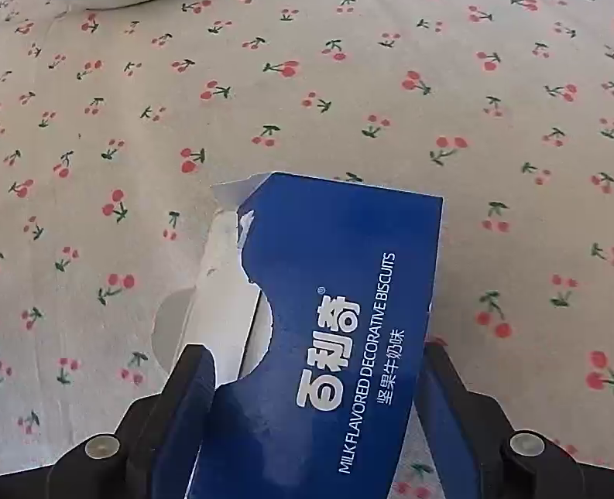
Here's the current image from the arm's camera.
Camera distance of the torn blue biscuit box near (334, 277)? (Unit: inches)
4.4 inches

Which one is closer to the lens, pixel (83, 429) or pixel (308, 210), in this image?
pixel (308, 210)

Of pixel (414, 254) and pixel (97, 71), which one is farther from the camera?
pixel (97, 71)

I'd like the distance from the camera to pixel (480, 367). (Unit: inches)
5.9 inches

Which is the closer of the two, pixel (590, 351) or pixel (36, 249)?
pixel (590, 351)

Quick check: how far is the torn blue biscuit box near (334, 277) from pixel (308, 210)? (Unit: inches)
0.8 inches

